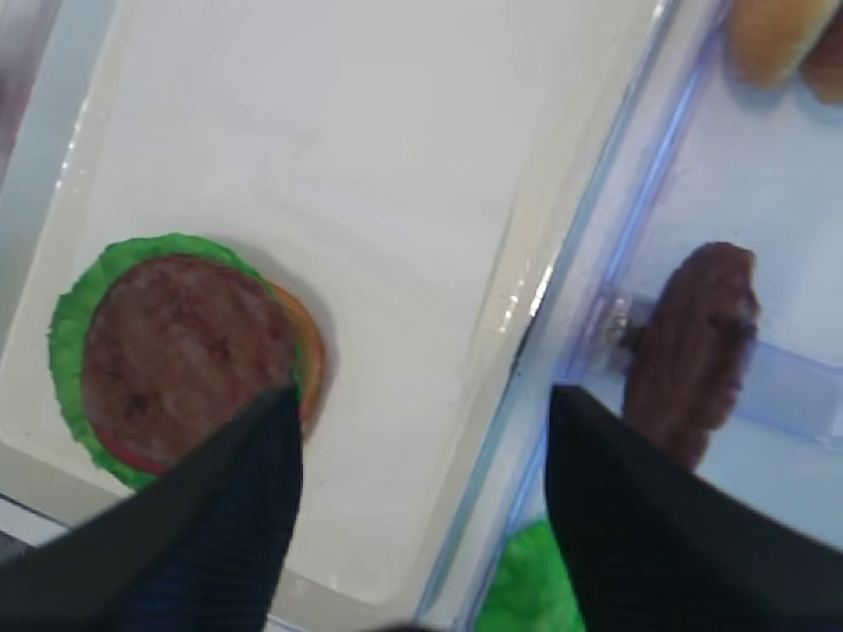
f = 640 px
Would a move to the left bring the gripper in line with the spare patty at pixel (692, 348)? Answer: no
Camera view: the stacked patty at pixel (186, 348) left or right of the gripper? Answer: left
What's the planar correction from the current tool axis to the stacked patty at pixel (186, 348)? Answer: 10.0 cm left, 5.3 cm down
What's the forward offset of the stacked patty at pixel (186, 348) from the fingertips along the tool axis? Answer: ~14.2 cm
